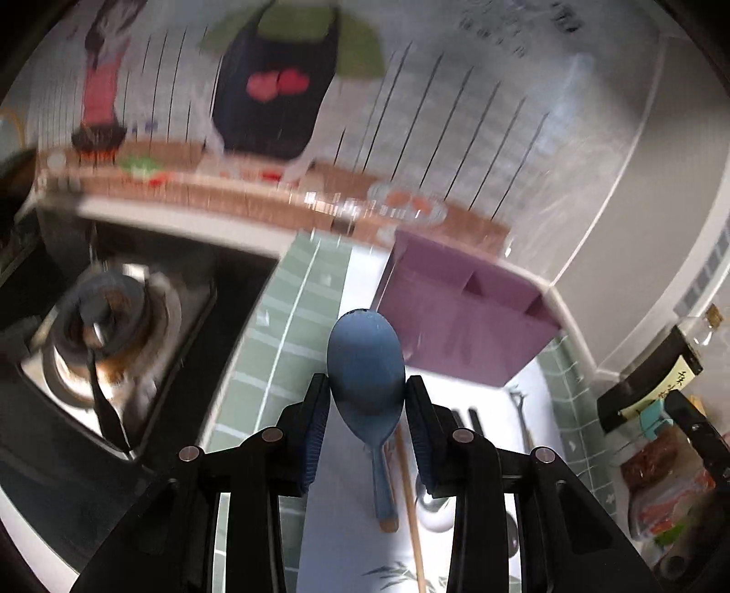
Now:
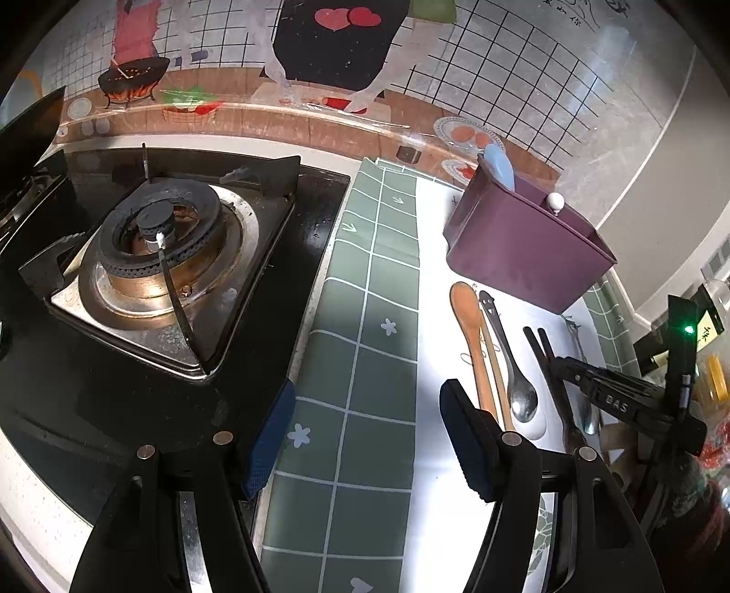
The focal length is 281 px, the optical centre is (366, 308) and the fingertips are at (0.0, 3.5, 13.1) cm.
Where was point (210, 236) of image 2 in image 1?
[136, 333]
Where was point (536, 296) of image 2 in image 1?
[473, 371]
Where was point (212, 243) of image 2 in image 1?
[138, 338]
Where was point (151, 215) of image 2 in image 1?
[91, 309]
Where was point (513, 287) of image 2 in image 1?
[447, 365]
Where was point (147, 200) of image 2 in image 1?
[90, 292]
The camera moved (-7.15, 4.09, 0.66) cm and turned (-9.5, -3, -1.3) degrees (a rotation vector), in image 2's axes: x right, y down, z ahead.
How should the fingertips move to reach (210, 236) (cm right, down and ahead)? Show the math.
Match in image 1: (136, 333)
Lens distortion: too large to triangulate
Estimated depth ≈ 18.1 cm
Right of the camera ≈ -11.6 cm
Down from the camera ≈ -5.4 cm
Offset = (right, down, depth) − fingertips = (-11.6, -5.4, 18.1) − (0.0, 3.5, 13.1) = (-11.6, -8.9, 5.0) cm
Between the fingers? no
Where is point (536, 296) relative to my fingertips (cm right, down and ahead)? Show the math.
Match in image 1: (473, 371)
Lens distortion: too large to triangulate
Estimated depth ≈ 27.9 cm
Right of the camera ≈ 19.5 cm
Down from the camera ≈ -1.3 cm
Offset = (right, down, depth) − fingertips = (19.5, -1.3, 27.9) − (0.0, 3.5, 13.1) = (19.5, -4.8, 14.8) cm
Between the fingers? no
